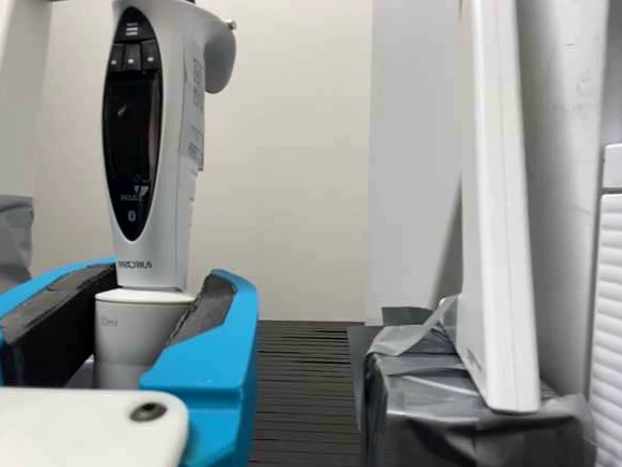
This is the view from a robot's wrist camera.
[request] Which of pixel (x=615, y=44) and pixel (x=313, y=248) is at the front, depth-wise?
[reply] pixel (x=615, y=44)
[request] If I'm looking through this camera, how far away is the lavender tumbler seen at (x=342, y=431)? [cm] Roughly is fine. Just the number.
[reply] Lavender tumbler not visible.
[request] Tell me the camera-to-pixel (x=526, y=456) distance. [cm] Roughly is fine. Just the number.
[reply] 20
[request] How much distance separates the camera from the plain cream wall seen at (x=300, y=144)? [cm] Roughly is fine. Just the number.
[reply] 90
